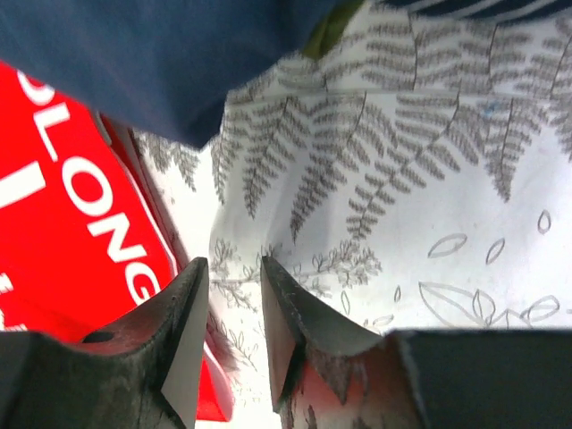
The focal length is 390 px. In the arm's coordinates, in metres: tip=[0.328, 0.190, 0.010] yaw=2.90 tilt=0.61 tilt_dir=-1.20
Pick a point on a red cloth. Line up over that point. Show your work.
Red cloth: pixel (2, 191)
Where the gripper would land: (241, 257)
Gap right in the picture: about -0.105 m
Gap up in the picture: about 0.022 m
Picture right, in the arm's axes = (cos(yaw), sin(yaw)) = (cos(2.90), sin(2.90)) = (-0.971, 0.239)
Picture up, in the arm's axes = (-sin(yaw), cos(yaw)) = (-0.239, -0.971)
Move = gap right * picture right + gap up * picture up = -0.105 * (-0.971, 0.239) + 0.022 * (-0.239, -0.971) = (0.097, -0.046) m
Goal = tip + move = (0.328, 0.190) + (0.097, -0.046) = (0.425, 0.144) m
Length of the move = sqrt(0.097^2 + (-0.046)^2) = 0.107 m
Lined up before moving (within 0.02 m)? 0.107 >= 0.02, so no
